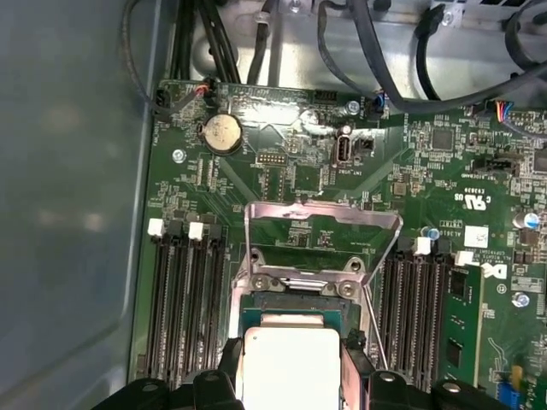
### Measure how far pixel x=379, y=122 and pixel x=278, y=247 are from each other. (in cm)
9.0 centimetres

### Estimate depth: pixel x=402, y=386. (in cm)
10.3 centimetres

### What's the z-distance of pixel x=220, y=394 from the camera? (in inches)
3.8 inches

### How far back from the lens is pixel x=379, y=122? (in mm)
191 millimetres

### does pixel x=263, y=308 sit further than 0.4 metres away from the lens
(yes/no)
no

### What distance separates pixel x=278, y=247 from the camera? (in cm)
18.7 centimetres

